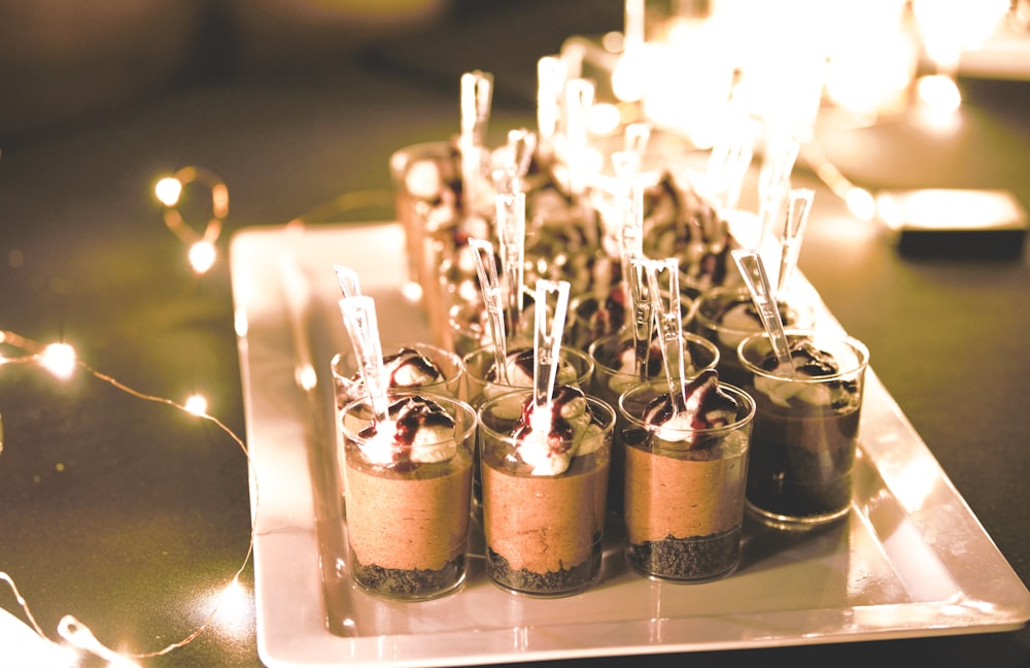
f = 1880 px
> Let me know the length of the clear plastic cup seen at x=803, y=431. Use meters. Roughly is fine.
0.07 m
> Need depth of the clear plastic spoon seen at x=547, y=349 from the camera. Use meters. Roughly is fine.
0.65 m
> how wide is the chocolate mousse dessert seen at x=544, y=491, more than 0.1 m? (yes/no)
no
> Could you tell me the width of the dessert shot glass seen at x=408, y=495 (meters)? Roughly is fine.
0.04 m
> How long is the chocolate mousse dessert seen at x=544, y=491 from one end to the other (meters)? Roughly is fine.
0.07 m
